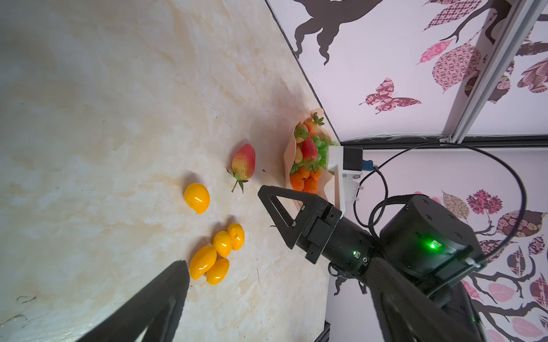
Question: Any idea how far the spot at pixel (321, 161) is from the spot at pixel (90, 53) in cm? Just the number.
Answer: 42.7

Question: Depth estimate for the spot at pixel (54, 269), please. Use cm. Just the number.
Answer: 14.6

Question: How far back from the lens is the spot at pixel (52, 209) in cm? Just the number.
Answer: 14.4

Question: The spot at pixel (475, 163) or the spot at pixel (87, 58): which one is nearer the camera?
Answer: spot at pixel (87, 58)

